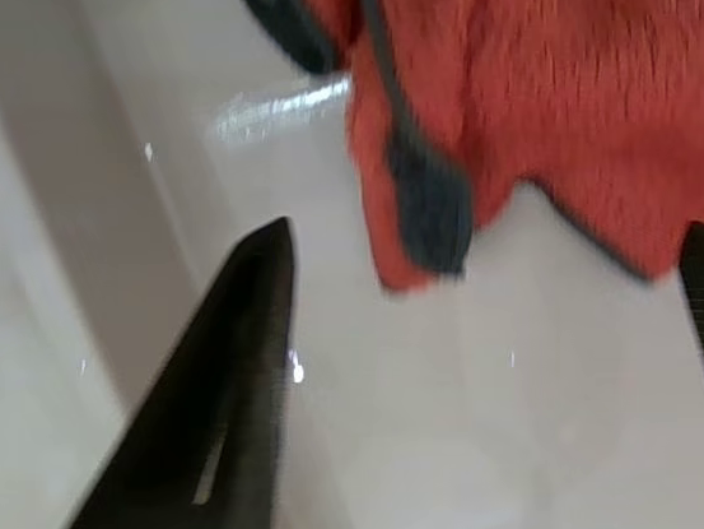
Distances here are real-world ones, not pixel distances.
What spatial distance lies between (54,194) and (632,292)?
17.4 cm

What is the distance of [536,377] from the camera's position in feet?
0.86

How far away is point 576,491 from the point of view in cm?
26.8

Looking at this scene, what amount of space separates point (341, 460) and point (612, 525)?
3.77 inches

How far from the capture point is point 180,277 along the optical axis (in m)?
0.29

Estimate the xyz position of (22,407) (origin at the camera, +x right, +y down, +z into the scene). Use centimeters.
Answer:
(-14.3, 6.2, 37.3)

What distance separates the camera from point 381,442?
0.937 feet

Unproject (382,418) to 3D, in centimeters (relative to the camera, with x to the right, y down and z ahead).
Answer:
(1.1, 5.3, 28.3)

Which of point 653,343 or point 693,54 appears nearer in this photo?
point 693,54

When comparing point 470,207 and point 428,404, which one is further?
point 428,404

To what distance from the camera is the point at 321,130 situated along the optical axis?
0.858 feet

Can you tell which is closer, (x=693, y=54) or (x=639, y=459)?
(x=693, y=54)

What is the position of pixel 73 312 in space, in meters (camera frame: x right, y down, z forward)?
(-0.078, 0.014, 0.242)

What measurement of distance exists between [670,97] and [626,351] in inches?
3.41

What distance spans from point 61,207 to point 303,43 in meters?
0.09

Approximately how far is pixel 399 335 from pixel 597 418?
70mm

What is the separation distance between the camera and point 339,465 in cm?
29.2

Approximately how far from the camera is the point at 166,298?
0.28 metres

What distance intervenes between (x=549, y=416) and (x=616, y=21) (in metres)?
0.13

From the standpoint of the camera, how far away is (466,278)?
261 mm

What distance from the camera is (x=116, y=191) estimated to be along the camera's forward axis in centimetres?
27.2
